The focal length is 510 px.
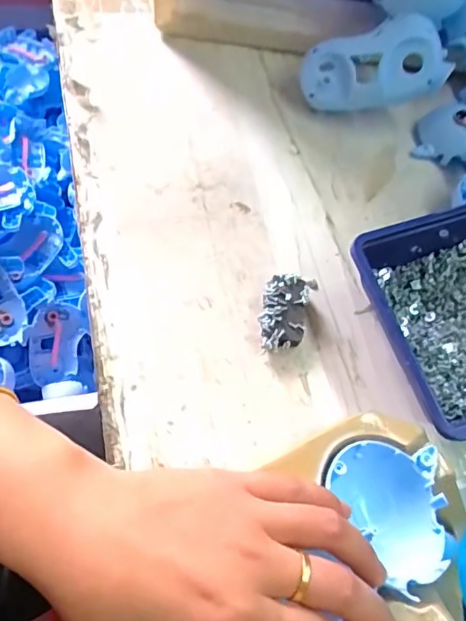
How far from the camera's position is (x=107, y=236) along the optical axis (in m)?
0.376

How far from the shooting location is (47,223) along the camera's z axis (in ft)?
2.370

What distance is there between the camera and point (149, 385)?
0.331 meters

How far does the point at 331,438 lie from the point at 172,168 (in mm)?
248

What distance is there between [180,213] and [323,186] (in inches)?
4.90

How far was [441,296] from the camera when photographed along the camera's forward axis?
0.365 metres

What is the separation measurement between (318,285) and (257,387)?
9.5 centimetres

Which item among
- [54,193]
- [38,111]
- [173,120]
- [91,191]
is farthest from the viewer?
[38,111]

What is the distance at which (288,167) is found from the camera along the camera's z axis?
43.2 cm

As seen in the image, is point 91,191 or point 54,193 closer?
point 91,191

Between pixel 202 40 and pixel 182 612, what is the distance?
0.470 m

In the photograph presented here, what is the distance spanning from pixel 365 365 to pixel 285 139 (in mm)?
209

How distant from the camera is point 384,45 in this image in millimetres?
420

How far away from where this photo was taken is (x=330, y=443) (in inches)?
10.89

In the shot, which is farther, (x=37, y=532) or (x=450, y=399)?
(x=450, y=399)

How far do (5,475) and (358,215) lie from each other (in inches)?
12.81

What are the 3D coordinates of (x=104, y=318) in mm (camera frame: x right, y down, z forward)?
(-87, 6, 346)

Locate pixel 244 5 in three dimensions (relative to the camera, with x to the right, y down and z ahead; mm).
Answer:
(11, -286, 483)

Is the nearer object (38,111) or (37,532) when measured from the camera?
(37,532)

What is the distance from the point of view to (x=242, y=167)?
1.376 feet

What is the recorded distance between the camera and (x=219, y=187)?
409 millimetres

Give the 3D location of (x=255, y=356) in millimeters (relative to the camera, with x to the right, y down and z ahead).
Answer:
(15, 32, 350)

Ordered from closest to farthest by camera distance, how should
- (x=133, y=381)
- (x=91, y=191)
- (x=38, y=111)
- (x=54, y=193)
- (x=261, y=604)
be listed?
(x=261, y=604) → (x=133, y=381) → (x=91, y=191) → (x=54, y=193) → (x=38, y=111)
